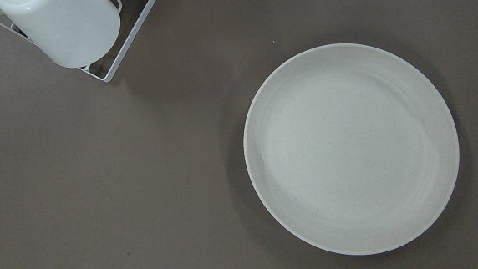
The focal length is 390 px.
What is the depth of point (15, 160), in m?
0.426
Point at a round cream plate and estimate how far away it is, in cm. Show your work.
Position in the image: (353, 148)
Edge pixels: (244, 149), (459, 149)
Span in the image = 459 - 244 = 215 px
Actual span ≈ 20.1 cm
Distance from the camera = focal length · actual span / span in the image = 390 · 20.1 / 215 = 36.5 cm
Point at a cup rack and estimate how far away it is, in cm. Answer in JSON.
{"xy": [137, 25], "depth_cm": 43.4}
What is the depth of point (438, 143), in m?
0.373
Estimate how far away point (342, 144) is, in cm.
39.2
